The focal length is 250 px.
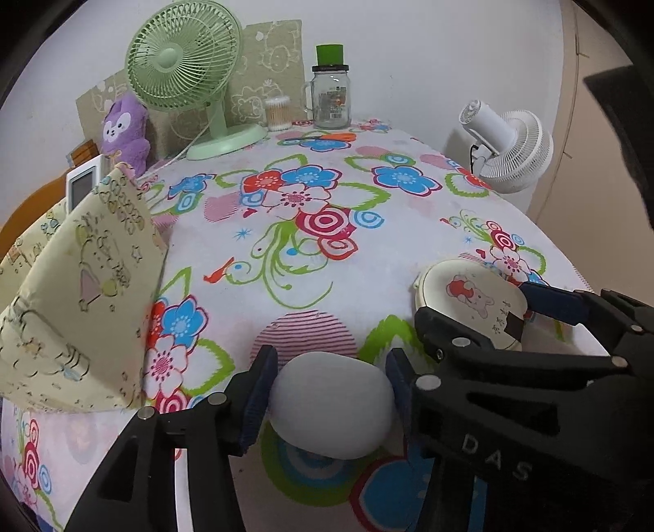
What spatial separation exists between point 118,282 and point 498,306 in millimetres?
231

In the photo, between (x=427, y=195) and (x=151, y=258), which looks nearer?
(x=151, y=258)

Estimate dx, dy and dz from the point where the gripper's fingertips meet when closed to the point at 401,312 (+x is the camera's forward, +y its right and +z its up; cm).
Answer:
(1.6, 4.3, 1.9)

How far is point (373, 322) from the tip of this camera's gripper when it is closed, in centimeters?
3.2

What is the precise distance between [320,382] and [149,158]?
2.236 feet

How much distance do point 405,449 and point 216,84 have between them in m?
0.489

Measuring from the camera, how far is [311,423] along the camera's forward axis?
0.302 ft

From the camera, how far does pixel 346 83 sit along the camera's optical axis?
0.371 metres

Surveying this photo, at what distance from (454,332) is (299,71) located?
629mm

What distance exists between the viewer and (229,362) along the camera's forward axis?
129 millimetres

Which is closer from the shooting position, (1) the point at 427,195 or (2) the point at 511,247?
(2) the point at 511,247

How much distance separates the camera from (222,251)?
192 mm

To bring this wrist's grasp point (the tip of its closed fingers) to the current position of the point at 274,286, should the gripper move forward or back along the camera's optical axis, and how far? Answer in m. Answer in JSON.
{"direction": "forward", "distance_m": 0.034}

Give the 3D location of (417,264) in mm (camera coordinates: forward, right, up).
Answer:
(172, 63, 15)

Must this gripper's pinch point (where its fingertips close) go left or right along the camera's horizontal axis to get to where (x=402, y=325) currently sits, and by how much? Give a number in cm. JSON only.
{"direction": "right", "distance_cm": 4.2}

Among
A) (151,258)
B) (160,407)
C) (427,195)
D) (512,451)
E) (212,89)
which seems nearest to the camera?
(512,451)

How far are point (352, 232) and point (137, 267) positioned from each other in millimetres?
167

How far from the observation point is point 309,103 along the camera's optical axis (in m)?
0.495

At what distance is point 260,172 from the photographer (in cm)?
29.7

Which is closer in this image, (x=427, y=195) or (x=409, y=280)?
(x=409, y=280)

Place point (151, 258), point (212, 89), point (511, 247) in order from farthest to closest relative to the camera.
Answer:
point (212, 89), point (511, 247), point (151, 258)

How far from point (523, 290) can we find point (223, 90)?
536mm

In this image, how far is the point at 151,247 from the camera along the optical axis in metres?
0.166

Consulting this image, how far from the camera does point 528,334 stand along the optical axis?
0.126m

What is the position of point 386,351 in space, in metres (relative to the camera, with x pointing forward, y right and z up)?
(0.131, 0.031, -0.035)

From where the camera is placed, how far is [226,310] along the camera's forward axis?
153 mm

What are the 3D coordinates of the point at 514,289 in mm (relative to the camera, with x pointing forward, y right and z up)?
(137, 124, -2)
